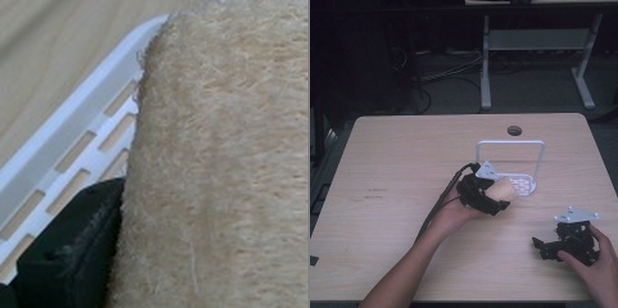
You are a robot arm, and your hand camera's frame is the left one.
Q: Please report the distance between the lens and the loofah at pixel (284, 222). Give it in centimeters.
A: Depth: 5.2 centimeters.
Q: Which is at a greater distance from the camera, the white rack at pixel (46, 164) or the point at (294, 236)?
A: The white rack at pixel (46, 164) is farther.
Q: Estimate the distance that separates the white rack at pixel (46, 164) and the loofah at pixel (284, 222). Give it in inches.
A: Straight line: 5.6 inches.
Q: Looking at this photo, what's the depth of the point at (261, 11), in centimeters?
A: It's roughly 6.5 centimeters from the lens.
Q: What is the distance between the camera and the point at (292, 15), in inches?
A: About 2.5 inches from the camera.
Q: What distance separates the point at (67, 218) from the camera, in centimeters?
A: It's roughly 8.0 centimeters from the lens.
